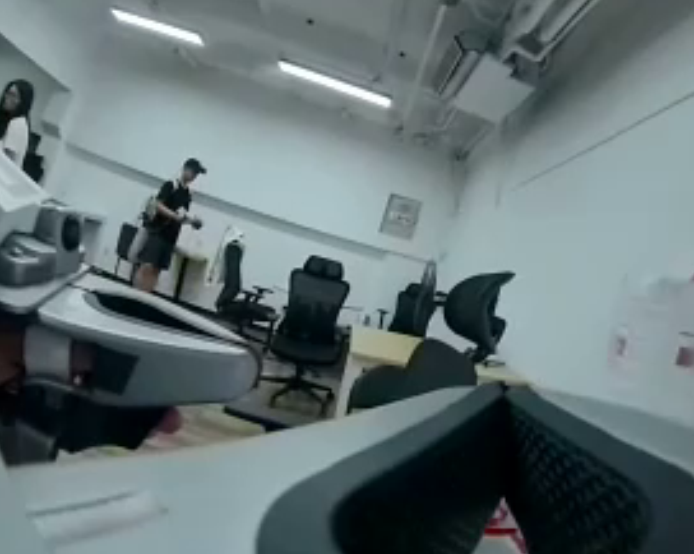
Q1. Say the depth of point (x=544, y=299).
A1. Approx. 2.01m

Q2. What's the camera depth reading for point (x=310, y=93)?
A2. Approx. 4.79m

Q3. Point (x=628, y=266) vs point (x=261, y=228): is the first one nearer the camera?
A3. Yes

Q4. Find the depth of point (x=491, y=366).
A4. Approx. 2.29m

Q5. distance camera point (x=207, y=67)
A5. Approx. 4.93m

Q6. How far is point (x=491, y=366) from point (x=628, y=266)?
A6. Approx. 1.19m

